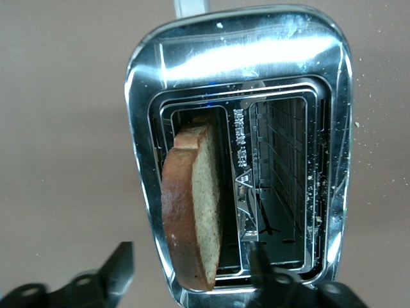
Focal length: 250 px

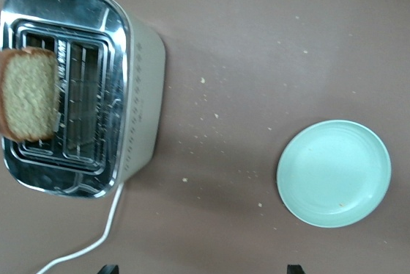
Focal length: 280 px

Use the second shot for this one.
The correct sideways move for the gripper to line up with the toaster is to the left.
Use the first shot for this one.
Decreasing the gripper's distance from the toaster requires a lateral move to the right.
